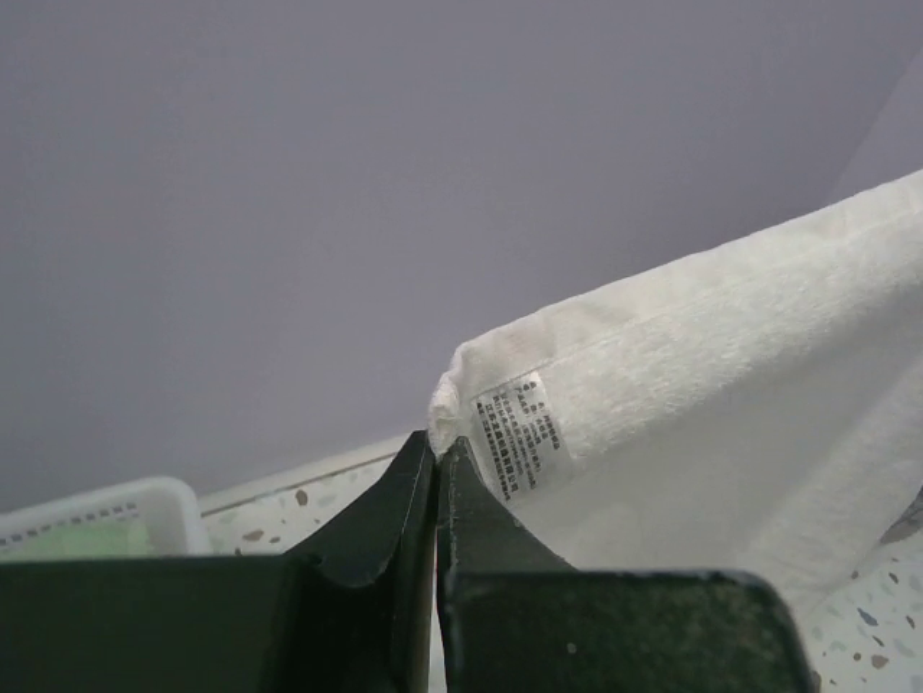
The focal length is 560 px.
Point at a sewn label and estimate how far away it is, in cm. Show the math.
Location: (524, 458)
Edge pixels: (497, 389), (535, 488)
Size in the image = √((535 − 497)² + (488 − 389)²) = 106 px
Real size ≈ 3.2 cm
Distance = focal length × real size ÷ size in the image = 560 × 3.2 ÷ 106 = 16.9 cm
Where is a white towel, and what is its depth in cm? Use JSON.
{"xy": [713, 410], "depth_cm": 19.5}
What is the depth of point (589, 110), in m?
0.492
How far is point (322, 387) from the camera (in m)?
0.577
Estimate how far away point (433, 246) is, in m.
0.518
